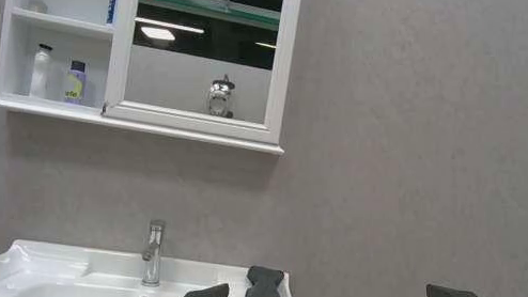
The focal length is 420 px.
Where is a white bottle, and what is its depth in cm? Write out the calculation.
Pixel: (43, 59)
Opposite edges: (36, 97), (45, 45)
Size in pixels = sqrt((45 - 36)**2 + (97 - 45)**2) = 53 px
True size ~ 14.4 cm
Distance from the camera = focal length * true size / size in pixels = 420 * 14.4 / 53 = 114.1 cm
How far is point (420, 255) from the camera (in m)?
1.358
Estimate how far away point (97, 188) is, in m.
1.242
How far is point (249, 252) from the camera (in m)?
1.305
